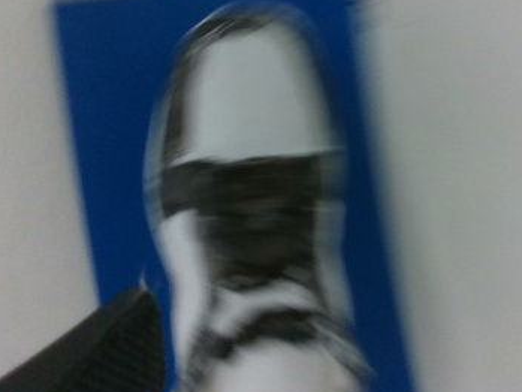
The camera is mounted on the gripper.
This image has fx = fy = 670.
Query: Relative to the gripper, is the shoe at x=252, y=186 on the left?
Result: Yes
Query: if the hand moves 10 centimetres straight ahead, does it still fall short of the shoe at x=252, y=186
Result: No
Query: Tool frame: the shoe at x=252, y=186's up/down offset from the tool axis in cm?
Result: 0.5 centimetres up
